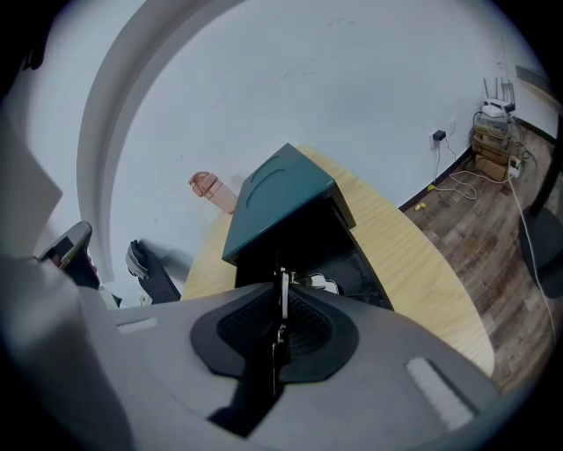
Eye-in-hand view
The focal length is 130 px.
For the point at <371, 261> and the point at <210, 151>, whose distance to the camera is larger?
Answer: point at <210, 151>
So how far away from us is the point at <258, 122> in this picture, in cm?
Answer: 39.5
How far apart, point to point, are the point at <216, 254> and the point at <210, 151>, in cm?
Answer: 37.5
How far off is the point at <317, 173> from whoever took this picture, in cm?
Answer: 12.5
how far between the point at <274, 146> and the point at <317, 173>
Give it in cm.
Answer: 40.3
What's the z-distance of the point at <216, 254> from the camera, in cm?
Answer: 36.6
